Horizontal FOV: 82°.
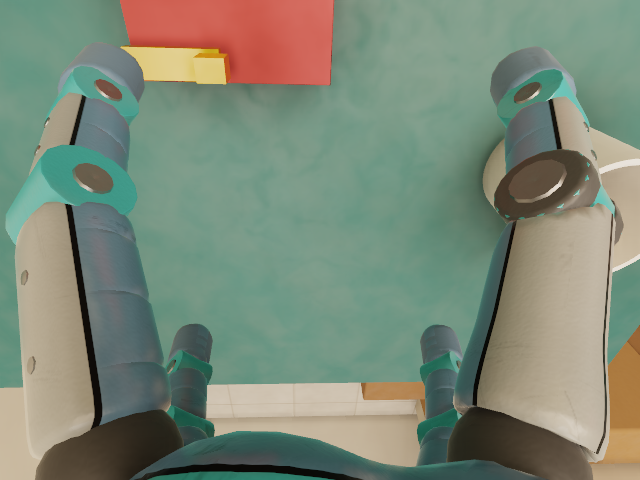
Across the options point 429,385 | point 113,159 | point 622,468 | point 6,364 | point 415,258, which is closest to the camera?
point 113,159

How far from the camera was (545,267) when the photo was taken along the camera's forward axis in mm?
51

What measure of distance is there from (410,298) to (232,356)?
21.8cm

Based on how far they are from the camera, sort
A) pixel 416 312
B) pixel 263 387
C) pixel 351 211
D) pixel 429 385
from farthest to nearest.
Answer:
pixel 263 387, pixel 416 312, pixel 351 211, pixel 429 385

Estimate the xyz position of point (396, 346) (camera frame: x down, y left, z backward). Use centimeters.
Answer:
(12.6, -9.0, -43.3)

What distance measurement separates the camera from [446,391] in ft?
0.401

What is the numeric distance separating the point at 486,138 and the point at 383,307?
19.6 cm

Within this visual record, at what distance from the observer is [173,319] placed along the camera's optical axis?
1.291 feet

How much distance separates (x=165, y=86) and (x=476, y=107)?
22.7 centimetres

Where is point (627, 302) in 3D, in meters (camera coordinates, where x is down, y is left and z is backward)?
(0.069, -0.338, -0.403)

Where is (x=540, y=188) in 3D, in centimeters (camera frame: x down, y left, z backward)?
(-0.8, -3.5, -5.8)

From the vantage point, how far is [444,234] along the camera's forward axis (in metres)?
0.342

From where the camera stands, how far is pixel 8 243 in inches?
13.00

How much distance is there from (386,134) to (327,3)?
114 millimetres

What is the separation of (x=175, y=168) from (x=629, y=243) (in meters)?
0.338

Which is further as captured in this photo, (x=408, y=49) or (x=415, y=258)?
(x=415, y=258)

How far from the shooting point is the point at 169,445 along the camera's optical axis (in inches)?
1.76

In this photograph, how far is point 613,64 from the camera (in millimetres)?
261

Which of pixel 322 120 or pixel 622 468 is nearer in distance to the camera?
pixel 322 120

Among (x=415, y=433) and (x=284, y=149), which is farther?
(x=415, y=433)

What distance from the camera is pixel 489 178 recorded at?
11.48 inches

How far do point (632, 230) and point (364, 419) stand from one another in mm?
1828

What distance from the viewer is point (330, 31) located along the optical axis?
0.645 ft
